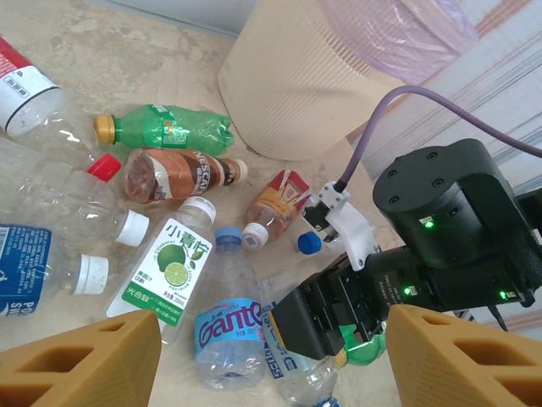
> How far does the camera sit from point [512, 158]? (in inches) Number only.
24.4
> depth from camera for the Gante bottle @ [227, 326]
(in inches) Number only.
11.1
> What distance separates point [469, 47] from the camera? (in inches) Number only.
16.2
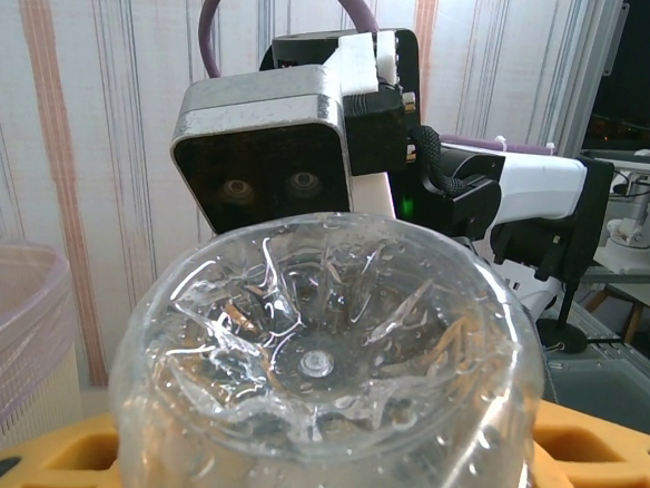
> How far does the camera sit from point [189, 57]? (in inches) Number only.
23.8
> depth from camera for point [416, 223]
(in inches) Number only.
9.6
> What distance separates point [23, 374] from the camera? (in inches) Number only.
15.0
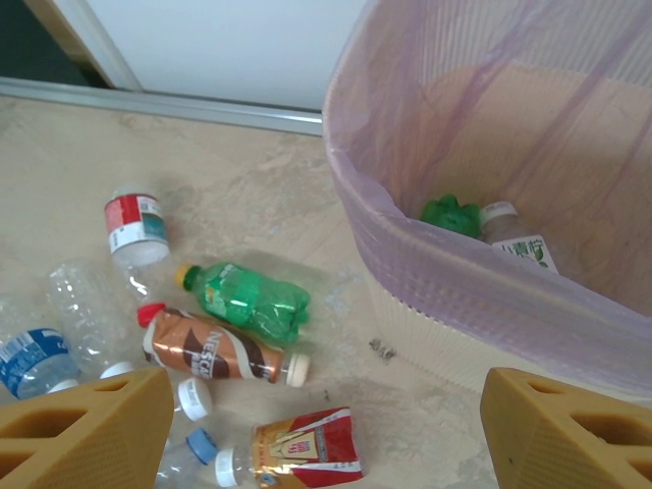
> How far does the camera sit from the green bottle @ [447, 215]? (in inches) Number only.
16.2
> depth from camera for the pink bin @ [457, 296]
(in inches) Number only.
6.5
> What distance separates point [311, 49] from the camera? (in inches) Number only.
22.2
